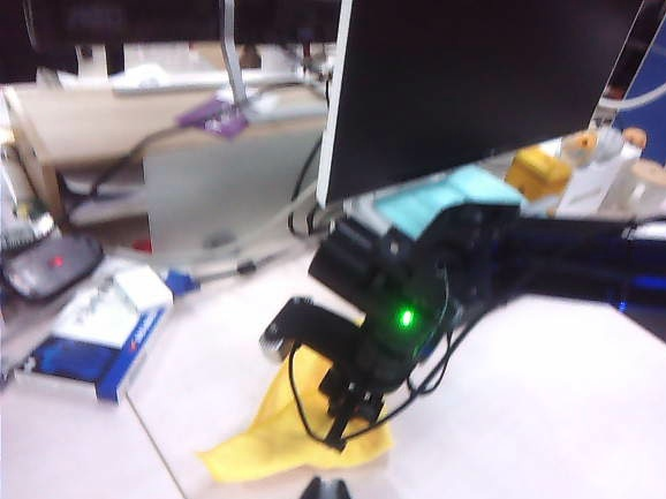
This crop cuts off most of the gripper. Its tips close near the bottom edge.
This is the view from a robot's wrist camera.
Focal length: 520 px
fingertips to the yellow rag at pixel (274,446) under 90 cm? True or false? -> true
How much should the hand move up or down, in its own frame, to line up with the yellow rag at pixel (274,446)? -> 29.1 cm down
